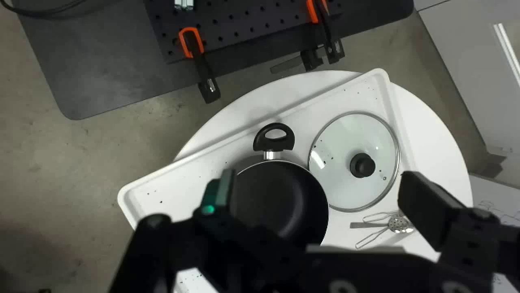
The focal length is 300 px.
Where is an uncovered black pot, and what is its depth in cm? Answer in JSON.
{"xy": [278, 198], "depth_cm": 70.0}
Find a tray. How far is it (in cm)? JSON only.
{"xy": [167, 192], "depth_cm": 65.0}
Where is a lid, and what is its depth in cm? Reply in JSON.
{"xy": [354, 155], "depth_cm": 72.5}
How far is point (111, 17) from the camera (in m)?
0.435
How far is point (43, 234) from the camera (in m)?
1.306
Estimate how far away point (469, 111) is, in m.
1.881
